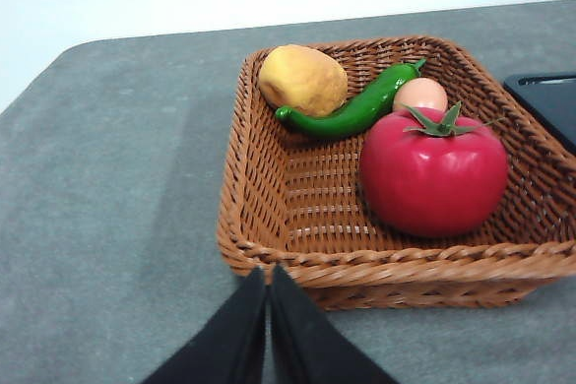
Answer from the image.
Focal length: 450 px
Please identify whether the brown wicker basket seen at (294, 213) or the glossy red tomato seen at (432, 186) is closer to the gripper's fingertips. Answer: The glossy red tomato.
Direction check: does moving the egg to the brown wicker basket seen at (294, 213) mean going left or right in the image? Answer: Left.
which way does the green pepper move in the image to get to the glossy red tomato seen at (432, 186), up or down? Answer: Down.
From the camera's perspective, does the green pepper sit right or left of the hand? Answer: Right.
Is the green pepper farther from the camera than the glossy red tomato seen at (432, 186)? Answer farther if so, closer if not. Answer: Farther.
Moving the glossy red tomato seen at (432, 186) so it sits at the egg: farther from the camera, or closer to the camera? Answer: Farther.
